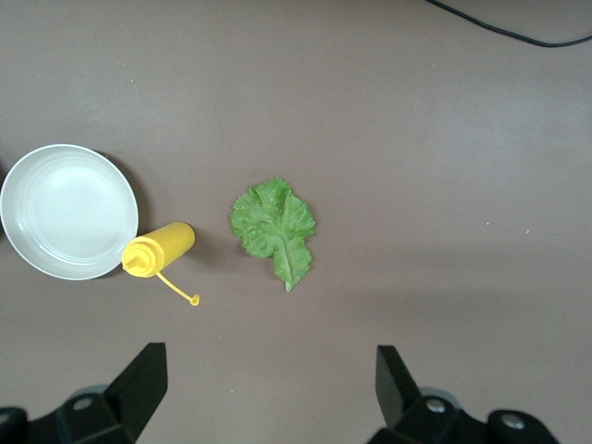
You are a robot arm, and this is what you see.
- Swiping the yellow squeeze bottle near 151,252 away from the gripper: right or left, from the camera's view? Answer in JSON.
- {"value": "left"}
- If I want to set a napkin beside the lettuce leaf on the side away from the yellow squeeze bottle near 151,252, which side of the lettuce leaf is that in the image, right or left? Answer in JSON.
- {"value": "right"}
